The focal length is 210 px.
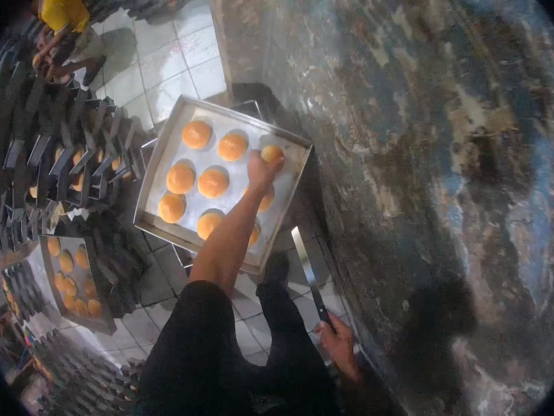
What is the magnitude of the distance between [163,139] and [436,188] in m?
0.729

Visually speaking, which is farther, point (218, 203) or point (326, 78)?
point (218, 203)

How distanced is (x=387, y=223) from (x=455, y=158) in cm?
25.1

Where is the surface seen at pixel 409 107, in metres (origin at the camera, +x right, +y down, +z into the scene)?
(0.173, -0.131, 0.215)

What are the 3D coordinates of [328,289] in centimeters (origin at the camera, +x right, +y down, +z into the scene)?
(32.4, 51.2, 124.7)

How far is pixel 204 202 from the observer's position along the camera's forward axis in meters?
0.674

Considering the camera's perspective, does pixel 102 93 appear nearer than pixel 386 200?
No

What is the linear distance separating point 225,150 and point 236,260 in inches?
14.27

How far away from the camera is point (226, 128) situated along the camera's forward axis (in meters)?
0.655

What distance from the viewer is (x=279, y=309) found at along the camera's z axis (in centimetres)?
78.7

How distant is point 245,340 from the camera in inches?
46.20

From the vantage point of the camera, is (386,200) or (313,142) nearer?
(386,200)

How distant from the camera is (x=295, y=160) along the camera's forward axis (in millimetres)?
684

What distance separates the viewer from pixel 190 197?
0.669 meters

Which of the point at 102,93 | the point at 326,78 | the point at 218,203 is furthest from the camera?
the point at 102,93

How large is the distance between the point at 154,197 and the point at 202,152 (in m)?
0.230

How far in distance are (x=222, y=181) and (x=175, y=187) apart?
15.1 cm

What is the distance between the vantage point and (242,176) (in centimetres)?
68.2

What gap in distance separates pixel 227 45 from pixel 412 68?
1.814ft

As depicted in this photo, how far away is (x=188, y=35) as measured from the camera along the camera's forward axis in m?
0.930

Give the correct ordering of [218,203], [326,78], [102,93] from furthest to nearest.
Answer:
[102,93], [218,203], [326,78]

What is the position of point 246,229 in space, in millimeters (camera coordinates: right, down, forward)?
(-61, 42, 423)

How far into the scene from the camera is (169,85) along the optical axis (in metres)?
0.997
